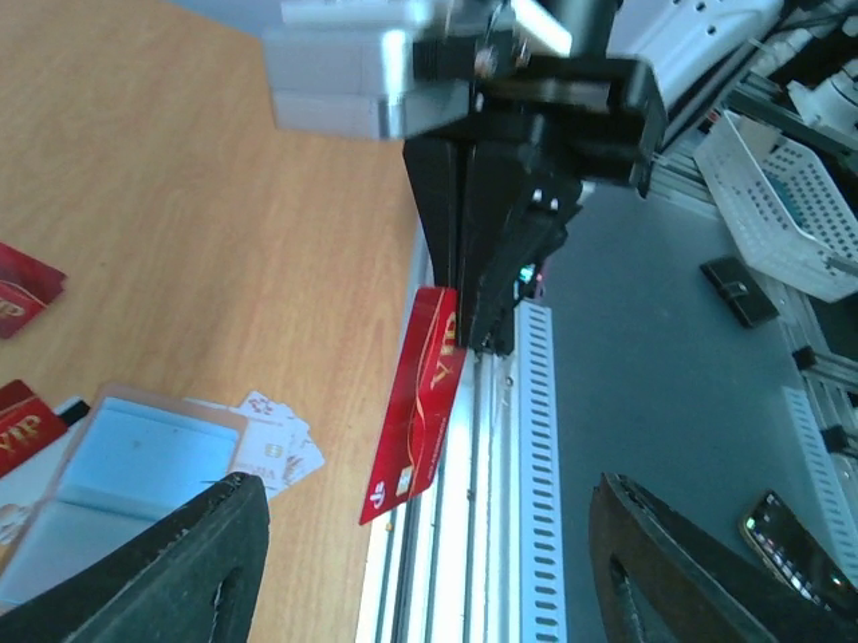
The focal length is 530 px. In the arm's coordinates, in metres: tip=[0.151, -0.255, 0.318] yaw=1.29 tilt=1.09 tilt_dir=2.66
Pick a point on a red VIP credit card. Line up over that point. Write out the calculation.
Red VIP credit card: at (31, 284)
Going straight down, the gripper lands at: (260, 624)
Error right in the image: about -0.208 m
Error up in the image: about 0.214 m
Image right, in the arm's axes = (cos(yaw), sin(yaw)) = (cos(1.29), sin(1.29)) = (0.277, 0.961)
Image up, in the arm's axes = (-sin(yaw), cos(yaw)) = (-0.961, 0.277)
Move = error right * image right + error up * image up = -0.208 * (0.277, 0.961) + 0.214 * (-0.961, 0.277) = (-0.263, -0.141) m
New position = tip + move = (0.151, -0.255) + (-0.263, -0.141) = (-0.112, -0.396) m
Length of the move = sqrt((-0.263)^2 + (-0.141)^2) = 0.298 m
Lined up before the move (within 0.02 m)? 0.298 >= 0.02, so no
